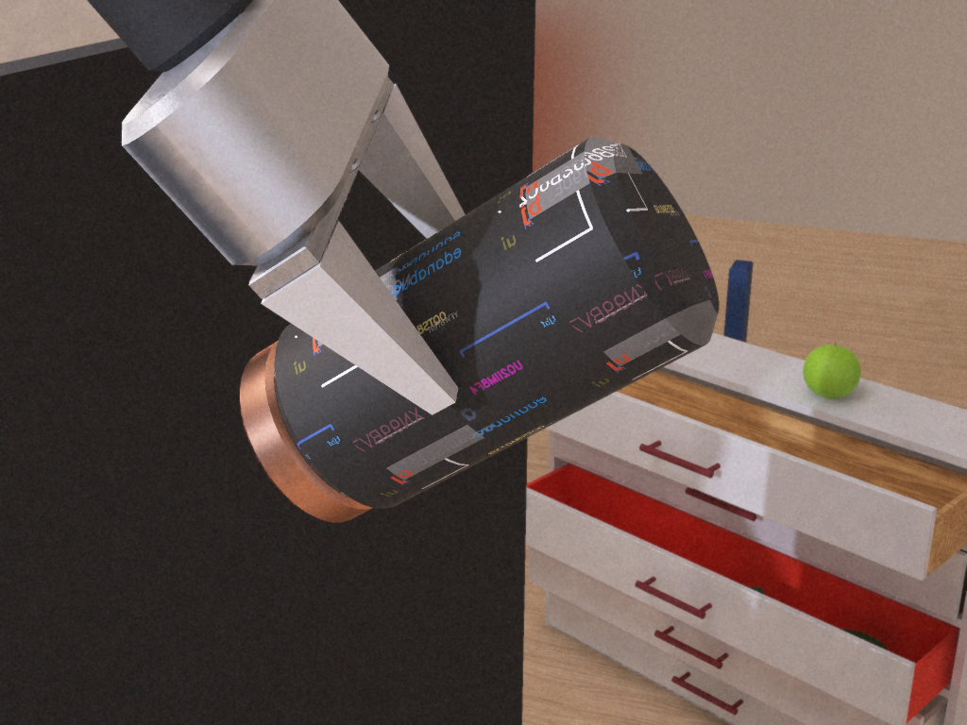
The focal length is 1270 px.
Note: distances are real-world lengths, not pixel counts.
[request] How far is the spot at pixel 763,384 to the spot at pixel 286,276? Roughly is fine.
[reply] Roughly 1.66 meters.
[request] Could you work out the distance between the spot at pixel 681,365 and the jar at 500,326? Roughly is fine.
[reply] Roughly 1.66 meters.
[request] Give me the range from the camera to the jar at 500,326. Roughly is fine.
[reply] Roughly 0.36 meters.
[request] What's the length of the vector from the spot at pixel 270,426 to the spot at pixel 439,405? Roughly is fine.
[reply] Roughly 0.07 meters.
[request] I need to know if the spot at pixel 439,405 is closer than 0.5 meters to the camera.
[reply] Yes.
